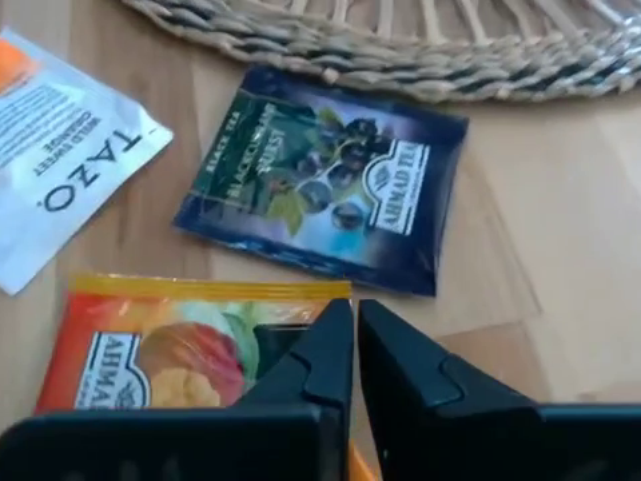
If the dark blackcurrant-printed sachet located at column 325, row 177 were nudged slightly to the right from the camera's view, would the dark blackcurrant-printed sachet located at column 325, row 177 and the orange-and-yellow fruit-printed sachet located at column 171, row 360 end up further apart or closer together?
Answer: Further apart.
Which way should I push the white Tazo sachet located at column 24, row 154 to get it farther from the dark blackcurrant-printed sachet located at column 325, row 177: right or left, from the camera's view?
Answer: Left.
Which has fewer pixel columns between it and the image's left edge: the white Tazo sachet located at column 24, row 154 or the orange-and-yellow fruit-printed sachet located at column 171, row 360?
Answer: The white Tazo sachet.
